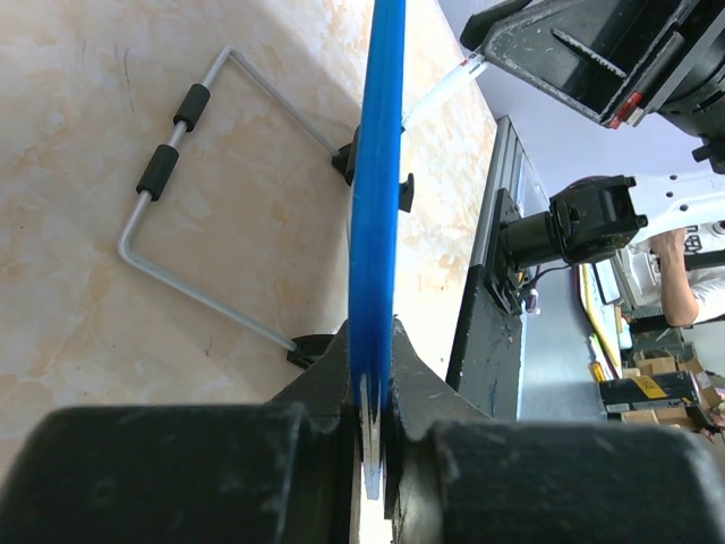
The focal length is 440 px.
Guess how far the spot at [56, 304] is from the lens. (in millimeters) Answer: 160
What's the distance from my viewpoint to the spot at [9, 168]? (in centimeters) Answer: 15.8
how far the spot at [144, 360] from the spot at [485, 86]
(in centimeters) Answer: 71.6
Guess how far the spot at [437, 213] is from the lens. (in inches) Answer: 17.7
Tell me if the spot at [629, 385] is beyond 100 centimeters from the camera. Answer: No.
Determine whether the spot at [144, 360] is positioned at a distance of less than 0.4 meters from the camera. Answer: Yes.
